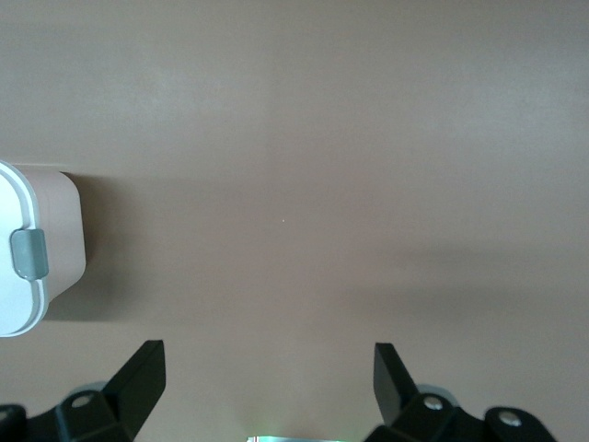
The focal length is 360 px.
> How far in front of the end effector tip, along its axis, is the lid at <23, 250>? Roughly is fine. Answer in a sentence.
That'd be 272 millimeters.
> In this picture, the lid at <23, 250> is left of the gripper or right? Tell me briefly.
Left, I think.
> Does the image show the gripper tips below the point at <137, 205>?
Yes.
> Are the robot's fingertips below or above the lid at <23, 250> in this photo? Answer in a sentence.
The robot's fingertips appear below the lid at <23, 250> in the photo.
